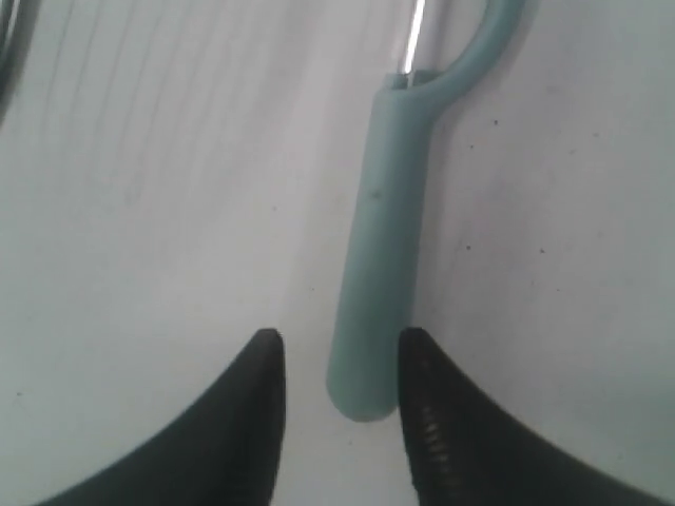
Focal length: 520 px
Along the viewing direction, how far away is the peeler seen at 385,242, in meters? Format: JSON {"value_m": 0.152}
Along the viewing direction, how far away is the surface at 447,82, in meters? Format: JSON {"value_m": 0.147}
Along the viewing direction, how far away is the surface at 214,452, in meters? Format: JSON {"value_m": 0.072}
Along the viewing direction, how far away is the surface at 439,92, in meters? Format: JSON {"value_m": 0.147}
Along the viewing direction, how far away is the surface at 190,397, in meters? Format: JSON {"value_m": 0.172}
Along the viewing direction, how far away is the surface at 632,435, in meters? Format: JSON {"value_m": 0.183}
